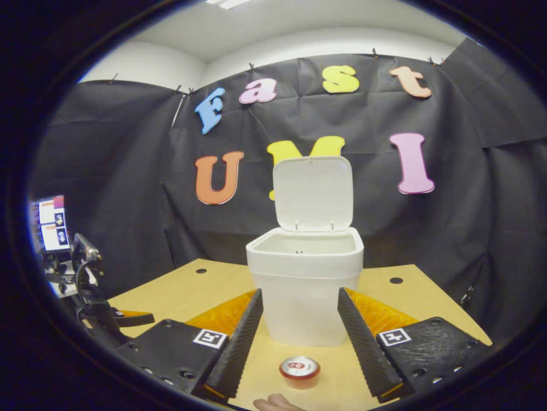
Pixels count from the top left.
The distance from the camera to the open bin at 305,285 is 0.26 m.
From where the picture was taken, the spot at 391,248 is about 0.65 m away.
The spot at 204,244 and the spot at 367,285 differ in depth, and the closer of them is the spot at 367,285.
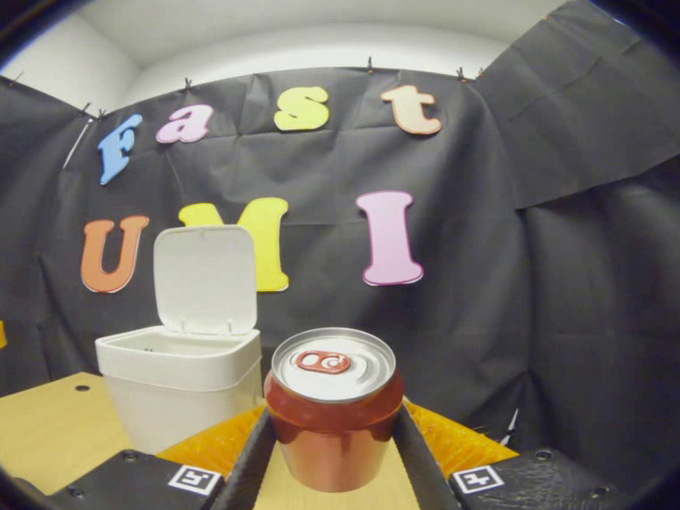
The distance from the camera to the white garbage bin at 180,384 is 0.23 m.
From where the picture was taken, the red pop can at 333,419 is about 0.09 m away.
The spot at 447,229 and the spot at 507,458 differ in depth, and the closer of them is the spot at 507,458.
